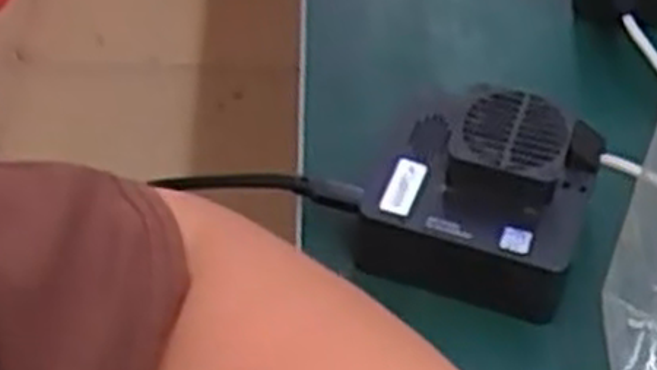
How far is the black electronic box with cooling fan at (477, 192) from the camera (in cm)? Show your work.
Edge pixels: (362, 193), (575, 257)
Physical size ≈ 8.3 cm
Apparent size = √((575 - 362)² + (257 - 193)²) = 222 px
Focal length ≈ 1070 px
Distance from the camera = focal length × physical size / apparent size = 1070 × 8.3 / 222 = 40.0 cm
